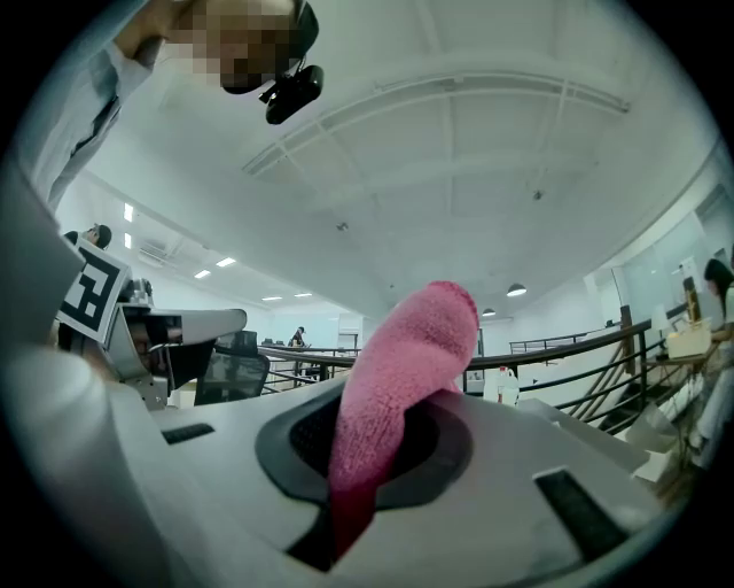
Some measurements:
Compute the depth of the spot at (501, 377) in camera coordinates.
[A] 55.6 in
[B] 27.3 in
B
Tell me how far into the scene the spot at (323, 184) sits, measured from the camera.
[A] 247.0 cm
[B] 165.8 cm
A
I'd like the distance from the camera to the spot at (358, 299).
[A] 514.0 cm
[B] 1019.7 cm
A
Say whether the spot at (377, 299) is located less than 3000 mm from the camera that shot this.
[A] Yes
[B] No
B
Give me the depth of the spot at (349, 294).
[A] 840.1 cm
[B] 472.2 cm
B
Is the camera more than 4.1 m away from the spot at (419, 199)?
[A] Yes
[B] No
B
